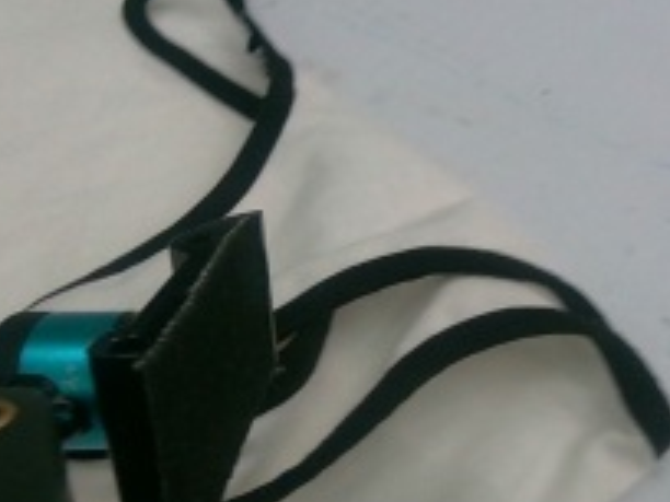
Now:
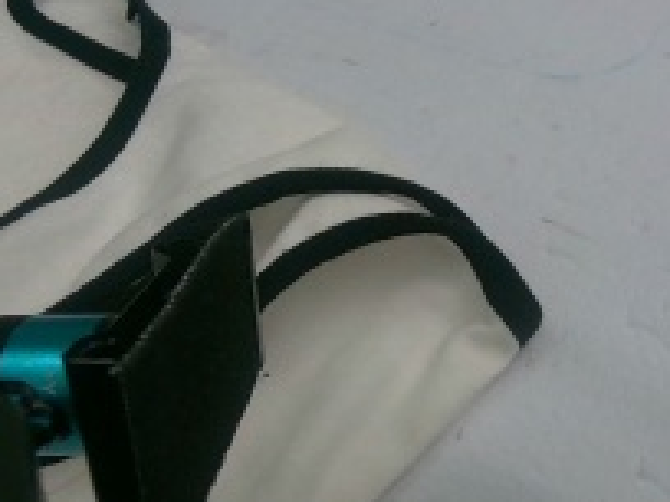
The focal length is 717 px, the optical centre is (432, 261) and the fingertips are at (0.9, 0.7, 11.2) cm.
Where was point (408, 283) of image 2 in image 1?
[547, 382]
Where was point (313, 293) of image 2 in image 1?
[462, 386]
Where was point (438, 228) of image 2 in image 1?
[577, 326]
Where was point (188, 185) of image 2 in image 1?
[324, 246]
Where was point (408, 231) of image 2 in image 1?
[550, 330]
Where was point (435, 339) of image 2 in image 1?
[569, 441]
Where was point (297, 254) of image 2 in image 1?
[442, 340]
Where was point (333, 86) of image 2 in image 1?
[456, 151]
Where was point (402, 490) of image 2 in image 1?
out of view
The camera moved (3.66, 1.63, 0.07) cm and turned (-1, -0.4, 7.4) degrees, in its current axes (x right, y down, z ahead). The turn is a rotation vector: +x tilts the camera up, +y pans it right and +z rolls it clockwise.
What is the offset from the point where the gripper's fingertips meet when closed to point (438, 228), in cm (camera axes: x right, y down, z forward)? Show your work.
Match in image 1: (577, 326)
Lens distortion: small
With the camera's turn undone = (577, 326) rotated by (1, 0.4, -7.4) degrees = (588, 294)
Disparity in x = 588 - 438 = 150 px
Pixels from centre = 588 - 432 = 156 px
Depth = (focal length * move right - pixels from centre * move ahead) / disparity = (717 * 3.66 - 156 * 0.07) / 150 = (2624.22 - 10.92) / 150 = 2613.3 / 150 = 17.4 cm
Right of the camera = (x - centre x) * depth / focal length = (438 - 432) * 17.4 / 717 = 0.1 cm
Down from the camera = (y - centre y) * depth / focal length = (228 - 261) * 17.4 / 717 = -0.8 cm
Offset = (right, down, depth) - fingertips = (0.1, -0.8, 17.4) - (0.9, 0.7, 11.2) = (-0.8, -1.5, 6.2) cm
Between the fingers? no
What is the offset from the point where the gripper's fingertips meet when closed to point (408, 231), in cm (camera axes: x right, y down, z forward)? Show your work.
Match in image 1: (550, 330)
Lens distortion: small
With the camera's turn undone = (550, 330) rotated by (1, 0.4, -7.4) degrees = (562, 301)
Disparity in x = 562 - 408 = 154 px
Pixels from centre = 562 - 432 = 130 px
Depth = (focal length * move right - pixels from centre * move ahead) / disparity = (717 * 3.66 - 130 * 0.07) / 154 = (2624.22 - 9.1) / 154 = 2615.12 / 154 = 17.0 cm
Right of the camera = (x - centre x) * depth / focal length = (408 - 432) * 17.0 / 717 = -0.6 cm
Down from the camera = (y - centre y) * depth / focal length = (231 - 261) * 17.0 / 717 = -0.7 cm
Offset = (right, down, depth) - fingertips = (-0.6, -0.7, 17.0) - (0.9, 0.7, 11.2) = (-1.5, -1.4, 5.8) cm
Between the fingers? no
